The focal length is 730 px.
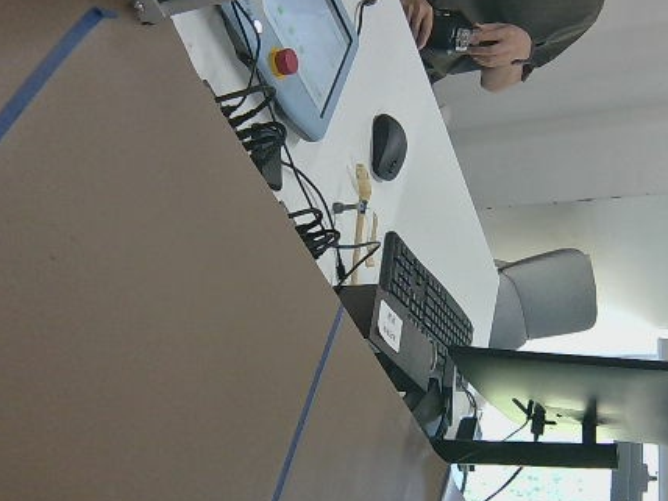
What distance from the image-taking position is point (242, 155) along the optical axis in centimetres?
65.0

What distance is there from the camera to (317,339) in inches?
29.44

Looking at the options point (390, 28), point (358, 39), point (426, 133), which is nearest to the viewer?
point (358, 39)

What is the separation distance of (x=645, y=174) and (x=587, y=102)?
369mm

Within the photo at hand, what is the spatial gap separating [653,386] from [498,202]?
1516mm

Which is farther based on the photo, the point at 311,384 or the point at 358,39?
the point at 358,39

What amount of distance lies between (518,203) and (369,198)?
4.537 ft

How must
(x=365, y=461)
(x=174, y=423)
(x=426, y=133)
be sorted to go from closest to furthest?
(x=174, y=423) → (x=365, y=461) → (x=426, y=133)

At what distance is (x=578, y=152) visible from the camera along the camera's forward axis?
2387mm

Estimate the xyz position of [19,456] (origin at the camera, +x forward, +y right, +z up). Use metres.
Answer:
(0.428, -0.184, -0.121)

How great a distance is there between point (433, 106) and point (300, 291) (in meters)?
0.793

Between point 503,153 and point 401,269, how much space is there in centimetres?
146.3

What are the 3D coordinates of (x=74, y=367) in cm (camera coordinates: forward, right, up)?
(46.9, -16.6, -7.5)

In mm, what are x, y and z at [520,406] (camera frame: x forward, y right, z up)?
(1160, 305, -255)

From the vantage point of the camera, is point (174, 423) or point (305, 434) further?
point (305, 434)

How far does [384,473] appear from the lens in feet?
2.871

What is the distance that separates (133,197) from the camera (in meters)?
0.527

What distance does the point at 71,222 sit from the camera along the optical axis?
476mm

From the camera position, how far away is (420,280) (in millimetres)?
1257

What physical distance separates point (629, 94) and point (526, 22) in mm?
924

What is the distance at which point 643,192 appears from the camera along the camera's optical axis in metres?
2.194

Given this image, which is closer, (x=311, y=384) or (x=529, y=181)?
(x=311, y=384)

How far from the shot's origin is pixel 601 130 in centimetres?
239.8
